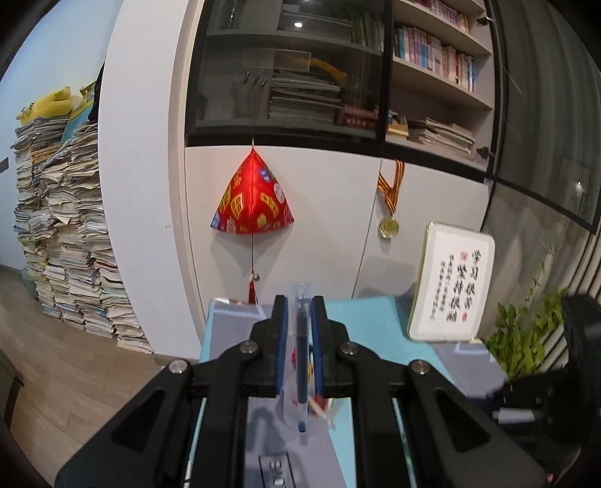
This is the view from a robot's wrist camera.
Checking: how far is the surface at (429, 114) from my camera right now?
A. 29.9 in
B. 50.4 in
A
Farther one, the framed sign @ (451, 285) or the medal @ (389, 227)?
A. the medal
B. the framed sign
A
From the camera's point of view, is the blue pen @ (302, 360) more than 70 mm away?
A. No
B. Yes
B
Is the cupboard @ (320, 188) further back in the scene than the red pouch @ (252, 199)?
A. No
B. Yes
B
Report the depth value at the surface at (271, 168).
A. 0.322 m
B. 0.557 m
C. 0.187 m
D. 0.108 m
B
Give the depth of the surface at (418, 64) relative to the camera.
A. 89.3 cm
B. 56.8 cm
B
